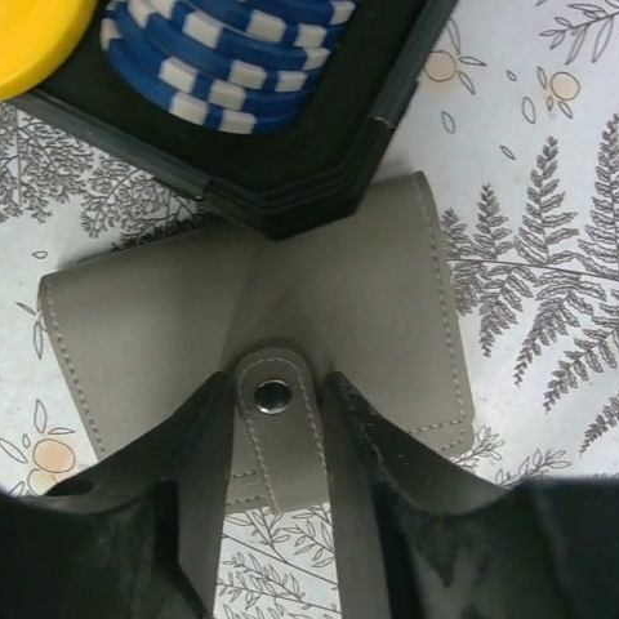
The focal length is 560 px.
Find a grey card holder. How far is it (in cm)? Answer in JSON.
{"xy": [173, 310], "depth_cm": 14.6}
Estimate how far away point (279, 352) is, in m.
0.146
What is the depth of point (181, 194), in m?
0.103
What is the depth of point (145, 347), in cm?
14.8
